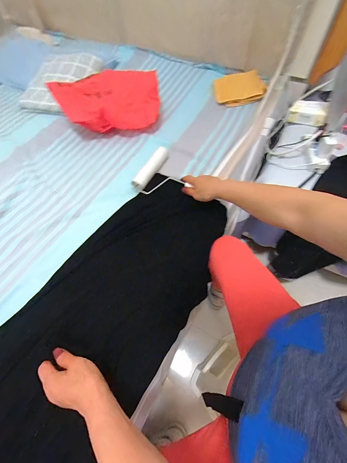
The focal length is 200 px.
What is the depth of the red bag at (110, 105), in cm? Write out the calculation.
Edges: (46, 86), (158, 79)
True span ≈ 39.6 cm
Span in pixels = √((158 - 46)² + (86 - 79)²) = 112 px
Distance = focal length × true span / span in pixels = 200 × 39.6 / 112 = 70.7 cm
